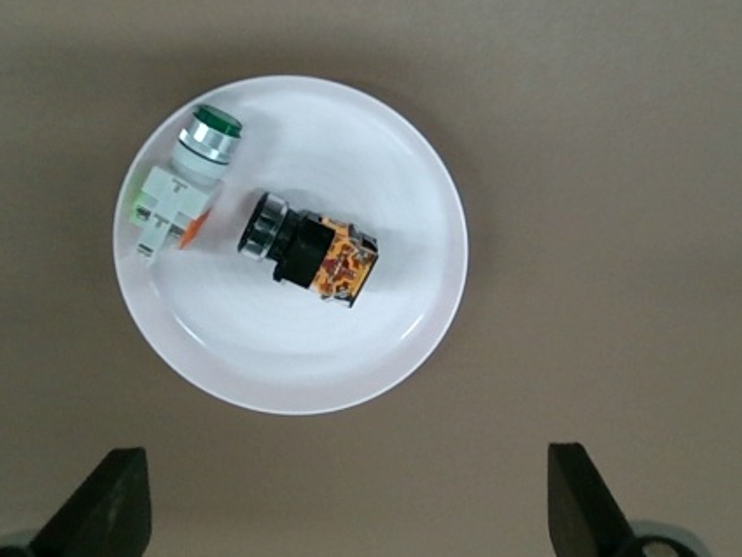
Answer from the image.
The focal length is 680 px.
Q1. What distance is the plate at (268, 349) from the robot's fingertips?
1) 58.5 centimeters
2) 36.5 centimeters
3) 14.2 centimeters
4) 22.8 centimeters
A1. 4) 22.8 centimeters

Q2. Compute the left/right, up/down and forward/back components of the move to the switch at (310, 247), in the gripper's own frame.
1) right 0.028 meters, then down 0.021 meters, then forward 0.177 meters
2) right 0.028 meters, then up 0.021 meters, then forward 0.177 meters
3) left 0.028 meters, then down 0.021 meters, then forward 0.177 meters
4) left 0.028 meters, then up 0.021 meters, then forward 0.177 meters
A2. 4) left 0.028 meters, then up 0.021 meters, then forward 0.177 meters

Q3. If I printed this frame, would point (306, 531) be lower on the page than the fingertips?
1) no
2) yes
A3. 2) yes

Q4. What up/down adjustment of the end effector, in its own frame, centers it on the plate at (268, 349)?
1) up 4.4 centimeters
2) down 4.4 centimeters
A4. 2) down 4.4 centimeters

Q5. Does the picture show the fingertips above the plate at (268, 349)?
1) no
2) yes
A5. 1) no

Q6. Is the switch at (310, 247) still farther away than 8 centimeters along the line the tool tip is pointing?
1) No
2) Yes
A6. 2) Yes

